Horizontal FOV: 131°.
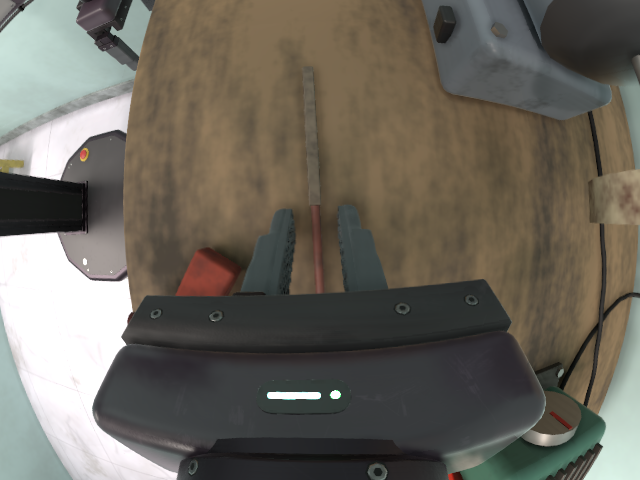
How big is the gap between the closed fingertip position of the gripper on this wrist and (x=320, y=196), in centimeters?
1.7

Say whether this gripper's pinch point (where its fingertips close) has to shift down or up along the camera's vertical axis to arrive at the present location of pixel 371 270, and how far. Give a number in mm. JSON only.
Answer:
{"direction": "down", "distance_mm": 22}

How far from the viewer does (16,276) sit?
957 millimetres

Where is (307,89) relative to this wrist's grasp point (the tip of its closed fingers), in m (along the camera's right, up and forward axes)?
(-0.006, 0.087, 0.001)

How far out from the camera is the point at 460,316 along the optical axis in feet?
0.214

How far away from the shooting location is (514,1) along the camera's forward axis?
9.9cm

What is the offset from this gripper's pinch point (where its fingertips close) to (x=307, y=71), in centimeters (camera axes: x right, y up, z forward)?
(-0.6, 10.1, 0.0)

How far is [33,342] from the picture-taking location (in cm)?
98.6

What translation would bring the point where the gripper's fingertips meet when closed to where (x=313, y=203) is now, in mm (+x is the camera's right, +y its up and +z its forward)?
(-2, 11, 5)

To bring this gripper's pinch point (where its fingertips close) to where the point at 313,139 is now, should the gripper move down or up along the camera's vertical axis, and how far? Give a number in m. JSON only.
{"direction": "up", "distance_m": 0.052}

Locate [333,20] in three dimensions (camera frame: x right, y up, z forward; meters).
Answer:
(0.010, 0.163, 0.164)

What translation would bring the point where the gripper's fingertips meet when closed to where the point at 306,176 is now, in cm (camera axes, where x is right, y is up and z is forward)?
(-0.6, 2.9, 0.7)

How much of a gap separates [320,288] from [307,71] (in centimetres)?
14.2

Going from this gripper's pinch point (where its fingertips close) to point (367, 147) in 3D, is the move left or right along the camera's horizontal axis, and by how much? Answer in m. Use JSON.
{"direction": "right", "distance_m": 0.033}

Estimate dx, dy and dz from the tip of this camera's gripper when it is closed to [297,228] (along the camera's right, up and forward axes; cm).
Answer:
(-1.2, -0.4, 0.9)

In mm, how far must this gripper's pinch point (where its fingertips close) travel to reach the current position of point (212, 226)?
67

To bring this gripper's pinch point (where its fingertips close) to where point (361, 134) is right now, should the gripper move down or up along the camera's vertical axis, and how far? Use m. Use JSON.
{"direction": "up", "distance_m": 0.057}

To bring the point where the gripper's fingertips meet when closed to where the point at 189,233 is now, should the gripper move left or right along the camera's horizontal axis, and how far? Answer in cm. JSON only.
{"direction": "left", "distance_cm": 8.3}
